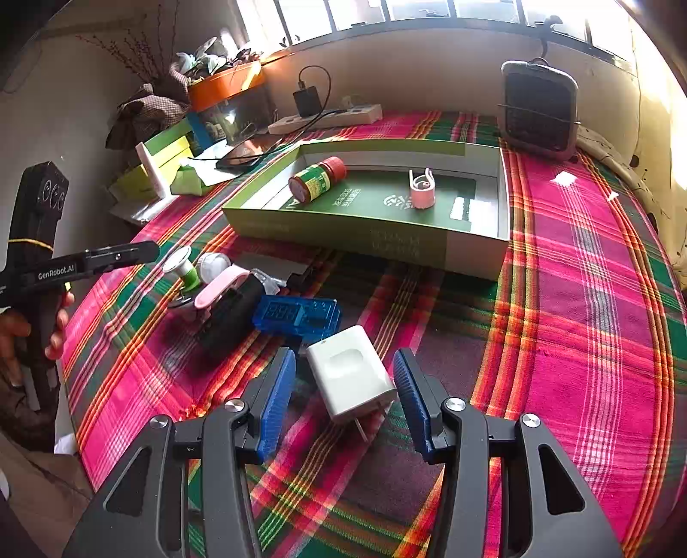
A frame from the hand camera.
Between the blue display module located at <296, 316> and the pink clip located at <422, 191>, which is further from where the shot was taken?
pink clip
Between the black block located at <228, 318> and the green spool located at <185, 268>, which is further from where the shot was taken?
green spool
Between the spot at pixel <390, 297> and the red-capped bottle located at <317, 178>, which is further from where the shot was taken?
red-capped bottle located at <317, 178>
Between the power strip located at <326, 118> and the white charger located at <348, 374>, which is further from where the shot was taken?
power strip
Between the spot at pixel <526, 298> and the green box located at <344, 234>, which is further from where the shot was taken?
green box located at <344, 234>
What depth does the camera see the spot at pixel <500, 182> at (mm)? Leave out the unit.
195
